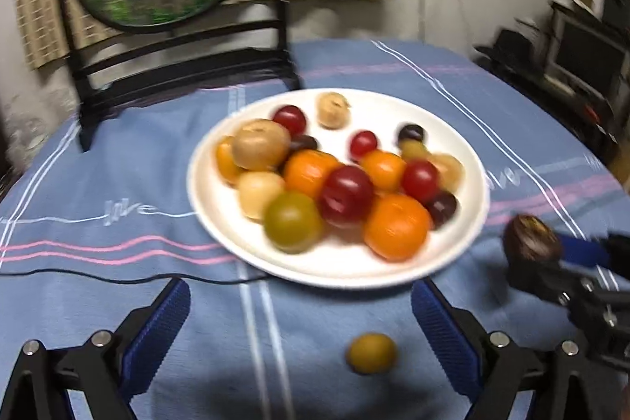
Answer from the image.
### If a vertical line is drawn on the image halfway between the large orange fruit located at (397,228) and the tan round fruit located at (262,141), is the tan round fruit located at (262,141) to its left or right?
1: left 2: right
1

### Would the left-right distance between the tan round fruit located at (262,141) and the large orange fruit located at (397,228) start shrinking if the tan round fruit located at (262,141) rolled toward the left of the picture?
1: no 2: yes
1

